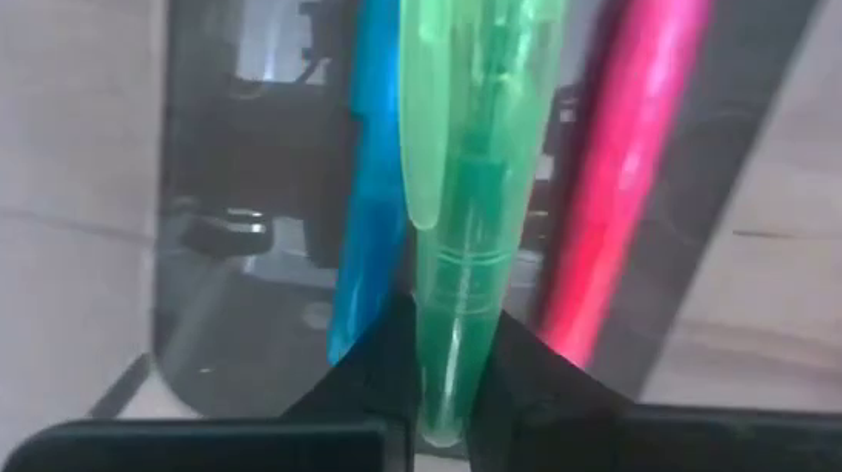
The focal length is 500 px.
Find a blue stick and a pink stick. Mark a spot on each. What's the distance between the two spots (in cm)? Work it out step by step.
Blue stick: pixel (368, 165), depth ≈ 9.3 cm
Pink stick: pixel (619, 149), depth ≈ 9.4 cm
Offset in the image plane ≈ 4.8 cm
Depth offset = 9.4 − 9.3 = 0.1 cm
Distance = √(offset in the image plane² + depth offset²) = √(4.8² + 0.1²) = 4.8 cm
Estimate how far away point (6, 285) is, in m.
0.119
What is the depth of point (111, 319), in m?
0.122
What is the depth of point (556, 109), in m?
0.102
